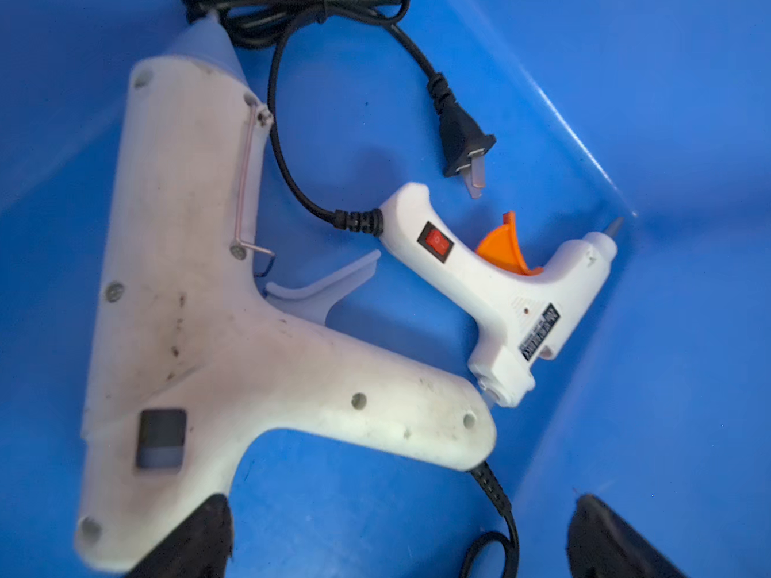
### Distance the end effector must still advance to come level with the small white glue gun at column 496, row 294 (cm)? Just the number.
9.7

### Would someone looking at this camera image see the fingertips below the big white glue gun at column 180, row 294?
yes

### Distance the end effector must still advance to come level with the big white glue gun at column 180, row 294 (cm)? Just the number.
3.8

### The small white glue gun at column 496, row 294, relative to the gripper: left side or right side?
right

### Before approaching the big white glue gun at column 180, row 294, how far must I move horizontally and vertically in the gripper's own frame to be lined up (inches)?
2.5 to the left / 1.5 up

